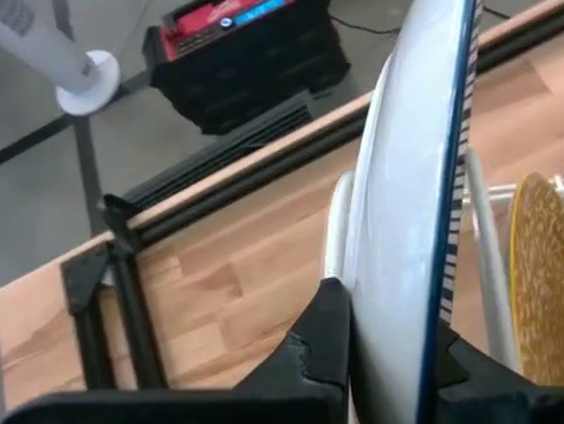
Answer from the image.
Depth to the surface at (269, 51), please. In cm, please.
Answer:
Approx. 122.6 cm.
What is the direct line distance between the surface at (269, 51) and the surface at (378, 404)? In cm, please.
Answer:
Approx. 125.1 cm.
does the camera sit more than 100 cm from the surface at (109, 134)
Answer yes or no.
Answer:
Yes.
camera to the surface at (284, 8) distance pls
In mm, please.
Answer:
Approx. 1117 mm.
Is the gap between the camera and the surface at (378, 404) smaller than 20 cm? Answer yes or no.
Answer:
Yes.
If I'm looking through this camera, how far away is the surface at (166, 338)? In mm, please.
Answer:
Approx. 442 mm.
